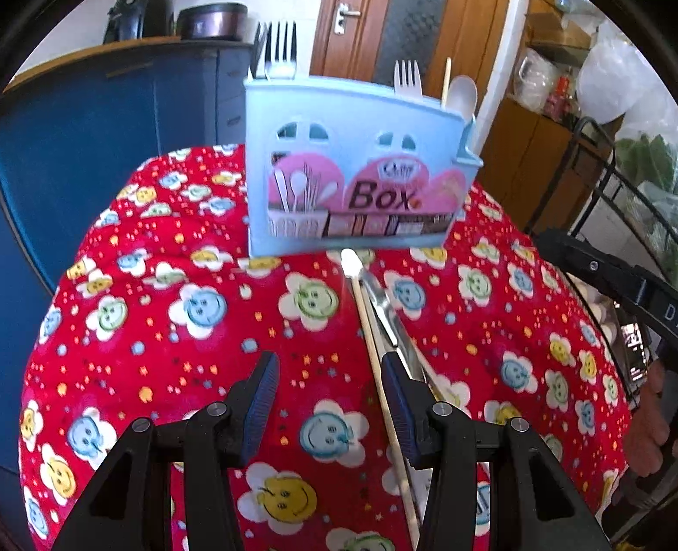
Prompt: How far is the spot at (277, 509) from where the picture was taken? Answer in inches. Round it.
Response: About 4 in

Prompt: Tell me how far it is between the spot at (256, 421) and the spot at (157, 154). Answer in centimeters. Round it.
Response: About 79 cm

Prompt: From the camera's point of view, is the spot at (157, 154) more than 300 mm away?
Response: Yes

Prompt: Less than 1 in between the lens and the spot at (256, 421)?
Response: No

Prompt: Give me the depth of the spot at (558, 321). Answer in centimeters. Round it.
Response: About 21 cm

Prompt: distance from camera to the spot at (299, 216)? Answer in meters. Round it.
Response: About 0.19 m

